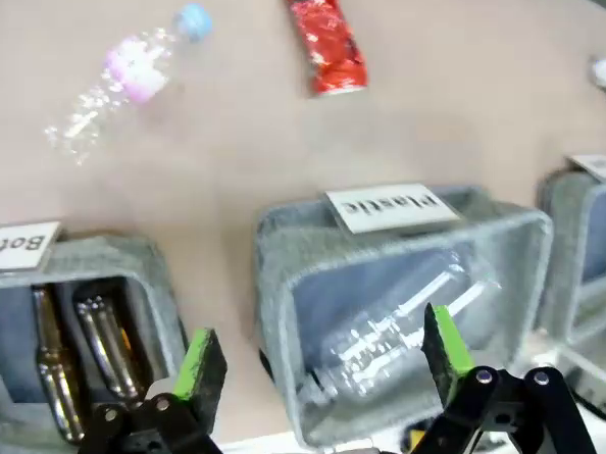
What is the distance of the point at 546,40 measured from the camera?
39.7 cm

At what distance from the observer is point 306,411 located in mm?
377

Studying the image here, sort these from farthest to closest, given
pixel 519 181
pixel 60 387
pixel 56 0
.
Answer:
pixel 519 181 → pixel 60 387 → pixel 56 0

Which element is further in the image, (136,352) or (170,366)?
(136,352)

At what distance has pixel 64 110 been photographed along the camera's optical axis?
0.28 m

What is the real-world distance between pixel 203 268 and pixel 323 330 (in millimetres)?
145

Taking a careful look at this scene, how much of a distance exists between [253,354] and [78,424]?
0.708 ft

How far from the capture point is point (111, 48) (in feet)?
0.93

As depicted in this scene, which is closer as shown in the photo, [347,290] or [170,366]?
[170,366]

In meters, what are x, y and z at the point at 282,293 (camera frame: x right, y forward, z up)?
(-0.014, 0.248, -0.045)

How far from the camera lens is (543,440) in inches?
2.68

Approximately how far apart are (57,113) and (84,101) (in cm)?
3.0

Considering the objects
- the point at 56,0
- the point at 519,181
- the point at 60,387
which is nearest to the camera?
the point at 56,0

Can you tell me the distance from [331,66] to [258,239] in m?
0.17

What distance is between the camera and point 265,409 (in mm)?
410

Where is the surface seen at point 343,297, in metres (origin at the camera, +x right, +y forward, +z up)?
(0.043, 0.391, -0.075)

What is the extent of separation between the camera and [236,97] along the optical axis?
12.77 inches

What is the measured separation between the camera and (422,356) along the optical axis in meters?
0.43

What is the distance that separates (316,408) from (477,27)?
48.7cm

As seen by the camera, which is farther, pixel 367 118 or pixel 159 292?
pixel 367 118

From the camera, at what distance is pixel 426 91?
1.211 ft

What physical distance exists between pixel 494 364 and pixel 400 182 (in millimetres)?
264

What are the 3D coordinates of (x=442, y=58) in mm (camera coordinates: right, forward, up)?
(155, 365, 188)
